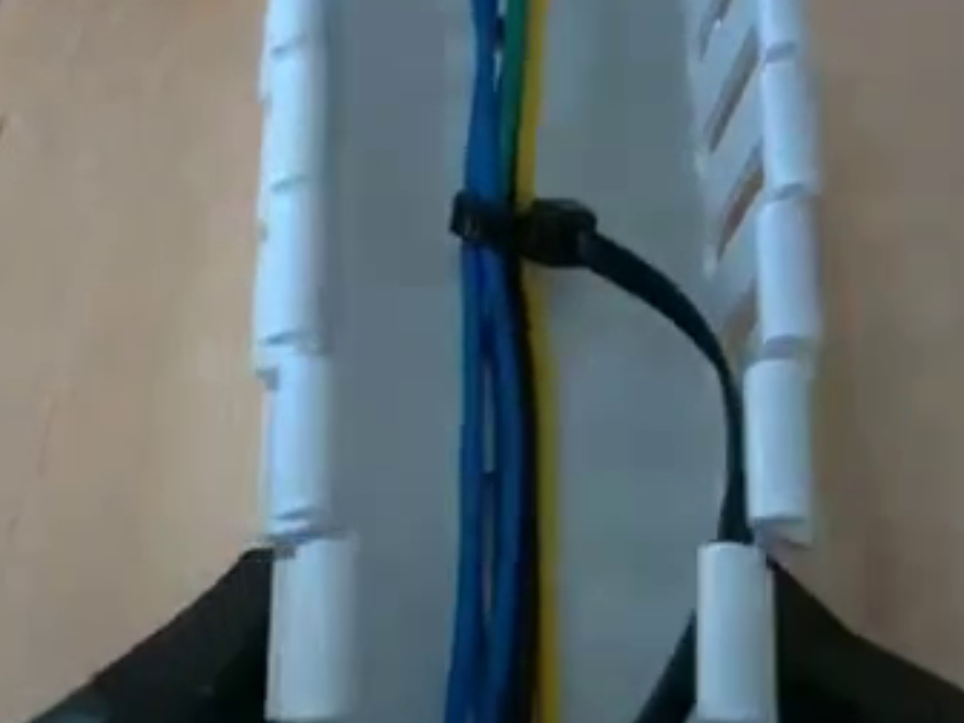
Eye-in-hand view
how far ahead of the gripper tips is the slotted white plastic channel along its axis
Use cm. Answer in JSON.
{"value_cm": 3.6}
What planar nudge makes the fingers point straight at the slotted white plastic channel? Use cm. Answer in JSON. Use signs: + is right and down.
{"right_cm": 2.6, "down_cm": -5.2}
